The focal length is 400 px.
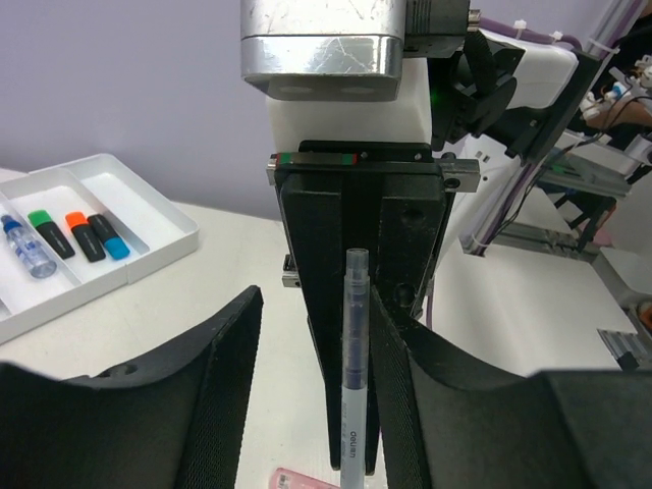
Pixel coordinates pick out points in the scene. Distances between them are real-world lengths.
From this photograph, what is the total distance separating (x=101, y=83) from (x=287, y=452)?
2.083ft

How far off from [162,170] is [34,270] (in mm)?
297

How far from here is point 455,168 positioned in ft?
0.474

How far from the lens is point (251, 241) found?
2.318 ft

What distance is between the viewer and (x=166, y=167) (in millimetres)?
749

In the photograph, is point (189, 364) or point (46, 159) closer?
point (189, 364)

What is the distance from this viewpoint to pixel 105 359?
0.486 meters

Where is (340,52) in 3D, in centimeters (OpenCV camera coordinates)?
(0.2, -4.6, 9.4)

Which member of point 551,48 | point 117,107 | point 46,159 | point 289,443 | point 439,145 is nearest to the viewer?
point 439,145

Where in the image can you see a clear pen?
[354, 357]

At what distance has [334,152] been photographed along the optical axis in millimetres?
147

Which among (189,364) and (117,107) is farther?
(117,107)

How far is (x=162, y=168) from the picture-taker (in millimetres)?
749

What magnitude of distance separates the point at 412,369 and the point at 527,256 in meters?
0.907

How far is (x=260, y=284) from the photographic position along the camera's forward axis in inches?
25.14

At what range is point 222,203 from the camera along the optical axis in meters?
0.801

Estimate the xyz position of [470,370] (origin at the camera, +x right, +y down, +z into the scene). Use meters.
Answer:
(0.025, 0.022, 0.072)

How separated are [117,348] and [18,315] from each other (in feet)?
0.376
